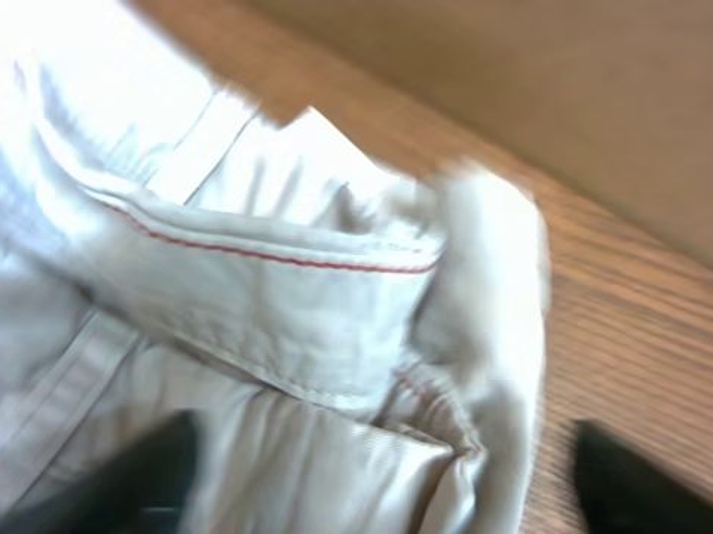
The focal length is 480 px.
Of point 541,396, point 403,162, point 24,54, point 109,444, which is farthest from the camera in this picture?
point 403,162

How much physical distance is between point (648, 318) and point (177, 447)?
194 millimetres

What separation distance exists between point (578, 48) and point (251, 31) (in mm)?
128

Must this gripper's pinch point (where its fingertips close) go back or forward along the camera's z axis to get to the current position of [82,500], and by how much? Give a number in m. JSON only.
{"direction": "back", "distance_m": 0.032}

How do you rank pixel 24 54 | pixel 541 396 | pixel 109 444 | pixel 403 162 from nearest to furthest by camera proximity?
1. pixel 109 444
2. pixel 24 54
3. pixel 541 396
4. pixel 403 162

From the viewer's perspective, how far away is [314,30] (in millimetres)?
206

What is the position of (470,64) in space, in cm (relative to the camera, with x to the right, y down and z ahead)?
(4.5, -8.1, 18.9)

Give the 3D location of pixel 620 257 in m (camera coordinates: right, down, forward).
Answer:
(0.118, -0.004, 0.208)

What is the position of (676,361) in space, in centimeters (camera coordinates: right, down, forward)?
(13.7, 4.0, 19.6)

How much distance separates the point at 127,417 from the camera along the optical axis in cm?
12.4

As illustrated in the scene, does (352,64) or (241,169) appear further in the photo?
(352,64)

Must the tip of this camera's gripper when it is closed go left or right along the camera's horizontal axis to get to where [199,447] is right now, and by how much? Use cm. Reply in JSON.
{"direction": "left", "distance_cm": 4.0}

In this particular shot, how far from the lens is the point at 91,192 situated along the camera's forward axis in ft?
0.430

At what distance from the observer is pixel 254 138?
7.25 inches

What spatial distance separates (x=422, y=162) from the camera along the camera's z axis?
0.654 ft

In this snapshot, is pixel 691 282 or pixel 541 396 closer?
pixel 541 396

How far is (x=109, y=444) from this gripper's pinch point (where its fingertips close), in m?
0.075

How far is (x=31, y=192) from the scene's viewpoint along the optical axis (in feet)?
0.449

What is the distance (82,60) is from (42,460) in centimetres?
12.2

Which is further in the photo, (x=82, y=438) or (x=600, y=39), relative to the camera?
(x=600, y=39)

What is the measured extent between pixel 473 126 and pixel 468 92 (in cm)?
1.7

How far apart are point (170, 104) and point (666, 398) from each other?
8.74 inches

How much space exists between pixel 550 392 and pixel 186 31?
0.198m

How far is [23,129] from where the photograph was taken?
141mm

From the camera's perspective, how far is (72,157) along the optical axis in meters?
0.143

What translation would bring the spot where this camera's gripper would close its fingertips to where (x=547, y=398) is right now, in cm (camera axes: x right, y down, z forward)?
(6.6, 1.6, 8.2)

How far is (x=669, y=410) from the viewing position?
0.614 ft
